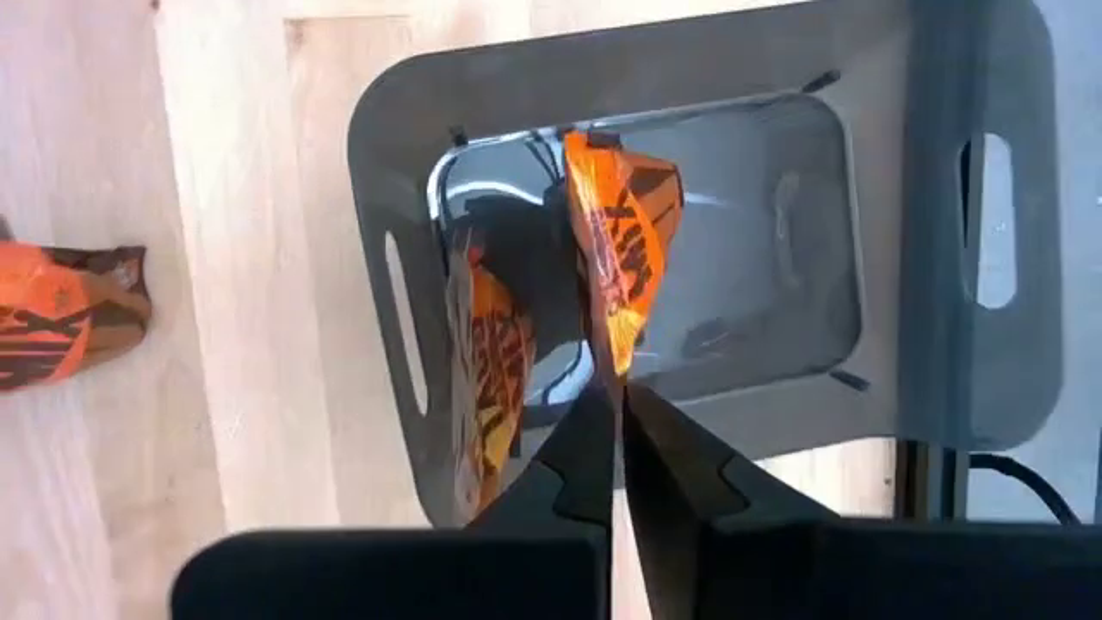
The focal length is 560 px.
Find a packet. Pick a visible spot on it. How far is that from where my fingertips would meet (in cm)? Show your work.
Where the fingertips would meet: pixel (607, 406), depth: about 10.9 cm
Packet: pixel (74, 295), depth: about 17.9 cm
Ahead = object depth - fingertip depth = 17.9 - 10.9 = 7.0 cm
Right of the fingertips: about -16.6 cm
Down from the fingertips: about -2.4 cm
Total distance = sqrt(ahead^2 + right^2 + down^2) = sqrt(7.0^2 + (-16.6)^2 + (-2.4)^2) = 18.2 cm
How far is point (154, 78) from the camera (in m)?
0.206
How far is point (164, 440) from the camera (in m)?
0.224
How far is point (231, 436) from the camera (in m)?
0.227
